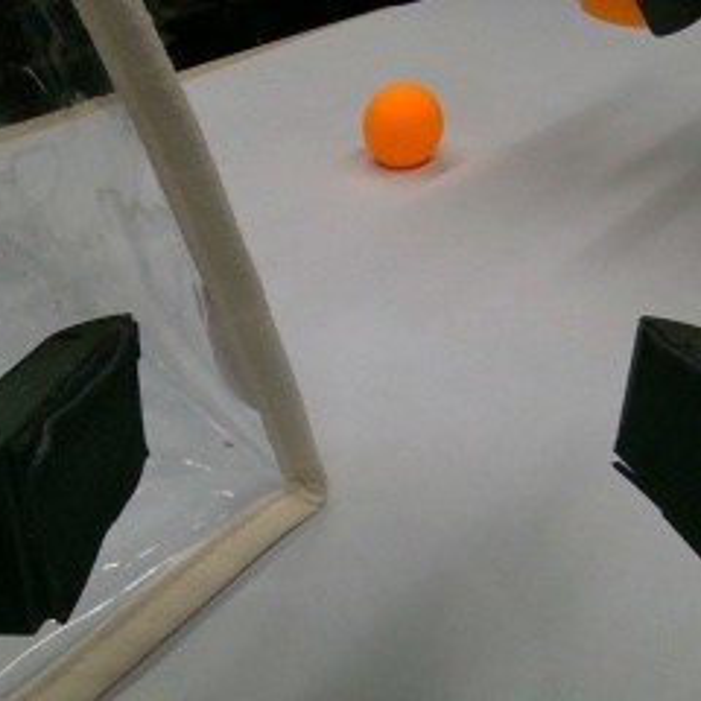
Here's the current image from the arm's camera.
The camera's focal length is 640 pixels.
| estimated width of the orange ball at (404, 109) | 38 mm |
